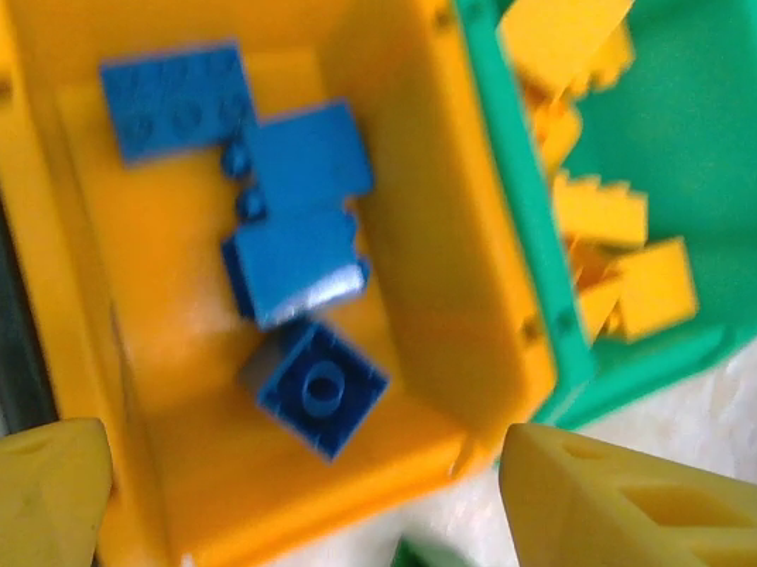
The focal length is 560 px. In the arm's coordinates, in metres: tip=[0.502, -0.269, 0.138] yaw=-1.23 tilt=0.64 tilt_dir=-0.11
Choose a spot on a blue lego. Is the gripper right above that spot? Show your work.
Blue lego: at (305, 375)
Going straight down, the gripper lands at: (209, 375)
Gap right in the picture ≈ 0.023 m
Gap up in the picture ≈ 0.003 m
Picture right, in the arm's axes = (cos(yaw), sin(yaw)) = (cos(-1.23), sin(-1.23)) = (0.334, -0.942)
Picture up, in the arm's axes = (-sin(yaw), cos(yaw)) = (0.942, 0.334)
Move = gap right × picture right + gap up × picture up = 0.023 × (0.334, -0.942) + 0.003 × (0.942, 0.334) = (0.011, -0.021) m
New position = tip + move = (0.502, -0.269) + (0.011, -0.021) = (0.513, -0.290) m
Length of the move = √(0.011² + (-0.021)²) = 0.024 m
Lined up (within 0.02 m)? 0.024 ≥ 0.02, so no
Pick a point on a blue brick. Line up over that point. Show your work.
Blue brick: at (293, 267)
Going straight down, the gripper lands at: (209, 375)
Gap right in the picture ≈ 0.021 m
Gap up in the picture ≈ 0.037 m
Picture right, in the arm's axes = (cos(yaw), sin(yaw)) = (cos(-1.23), sin(-1.23)) = (0.334, -0.942)
Picture up, in the arm's axes = (-sin(yaw), cos(yaw)) = (0.942, 0.334)
Move = gap right × picture right + gap up × picture up = 0.021 × (0.334, -0.942) + 0.037 × (0.942, 0.334) = (0.042, -0.007) m
New position = tip + move = (0.502, -0.269) + (0.042, -0.007) = (0.544, -0.276) m
Length of the move = √(0.042² + (-0.007)²) = 0.043 m
Lined up before the move (within 0.02 m)? 0.043 ≥ 0.02, so no
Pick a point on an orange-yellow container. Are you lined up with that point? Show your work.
Orange-yellow container: at (334, 2)
Going straight down, the gripper lands at: (209, 375)
Gap right in the picture ≈ 0.029 m
Gap up in the picture ≈ 0.119 m
Picture right, in the arm's axes = (cos(yaw), sin(yaw)) = (cos(-1.23), sin(-1.23)) = (0.334, -0.942)
Picture up, in the arm's axes = (-sin(yaw), cos(yaw)) = (0.942, 0.334)
Move = gap right × picture right + gap up × picture up = 0.029 × (0.334, -0.942) + 0.119 × (0.942, 0.334) = (0.122, 0.012) m
New position = tip + move = (0.502, -0.269) + (0.122, 0.012) = (0.624, -0.257) m
Length of the move = √(0.122² + 0.012²) = 0.123 m
Lined up (within 0.02 m)? 0.123 ≥ 0.02, so no
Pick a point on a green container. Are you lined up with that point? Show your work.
Green container: at (675, 130)
Going straight down, the gripper lands at: (209, 375)
Gap right in the picture ≈ 0.174 m
Gap up in the picture ≈ 0.094 m
Picture right, in the arm's axes = (cos(yaw), sin(yaw)) = (cos(-1.23), sin(-1.23)) = (0.334, -0.942)
Picture up, in the arm's axes = (-sin(yaw), cos(yaw)) = (0.942, 0.334)
Move = gap right × picture right + gap up × picture up = 0.174 × (0.334, -0.942) + 0.094 × (0.942, 0.334) = (0.147, -0.133) m
New position = tip + move = (0.502, -0.269) + (0.147, -0.133) = (0.649, -0.402) m
Length of the move = √(0.147² + (-0.133)²) = 0.198 m
Lined up (within 0.02 m)? 0.198 ≥ 0.02, so no
